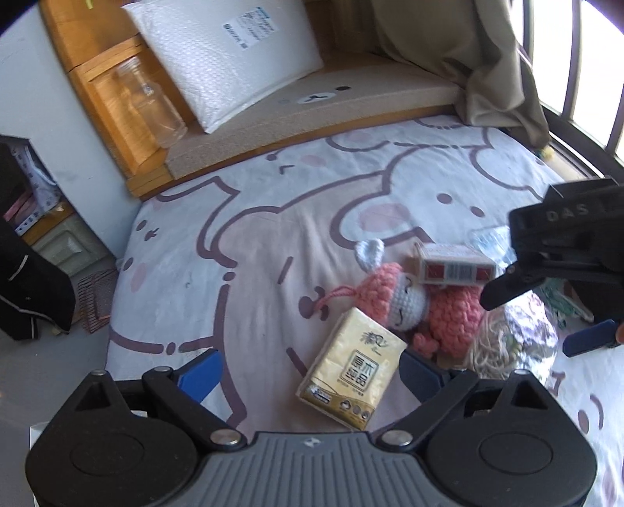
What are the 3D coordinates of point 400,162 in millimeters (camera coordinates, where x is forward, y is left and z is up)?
(377, -128, 176)

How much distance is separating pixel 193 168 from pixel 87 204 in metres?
0.233

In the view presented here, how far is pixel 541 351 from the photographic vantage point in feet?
0.532

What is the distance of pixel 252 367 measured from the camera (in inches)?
9.46

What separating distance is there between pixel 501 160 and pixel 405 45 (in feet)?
1.270

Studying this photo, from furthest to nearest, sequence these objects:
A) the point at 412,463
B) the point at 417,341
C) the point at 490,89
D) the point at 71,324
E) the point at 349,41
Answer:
the point at 349,41 → the point at 71,324 → the point at 490,89 → the point at 417,341 → the point at 412,463

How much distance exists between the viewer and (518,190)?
311mm

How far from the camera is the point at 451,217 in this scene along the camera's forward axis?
30.0 centimetres

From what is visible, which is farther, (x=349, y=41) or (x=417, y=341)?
(x=349, y=41)

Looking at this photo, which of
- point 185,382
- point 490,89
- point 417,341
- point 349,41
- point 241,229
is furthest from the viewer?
point 349,41

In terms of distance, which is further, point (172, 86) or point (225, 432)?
point (172, 86)

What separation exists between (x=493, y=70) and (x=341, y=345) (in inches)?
21.86

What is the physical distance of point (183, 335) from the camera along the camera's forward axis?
0.273m

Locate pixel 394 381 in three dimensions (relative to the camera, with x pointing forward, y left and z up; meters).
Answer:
(0.213, -0.065, -0.076)

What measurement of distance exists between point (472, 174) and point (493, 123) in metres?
0.225

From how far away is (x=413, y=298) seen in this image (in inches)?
8.03

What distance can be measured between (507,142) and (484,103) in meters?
0.090

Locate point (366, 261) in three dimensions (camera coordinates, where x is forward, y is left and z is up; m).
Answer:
(0.240, -0.047, 0.019)

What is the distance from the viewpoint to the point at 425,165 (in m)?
0.365

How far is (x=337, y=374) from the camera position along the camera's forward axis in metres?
0.186

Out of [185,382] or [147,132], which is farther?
[147,132]

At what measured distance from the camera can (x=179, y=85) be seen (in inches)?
13.94

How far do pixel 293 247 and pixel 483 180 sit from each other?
0.276 meters
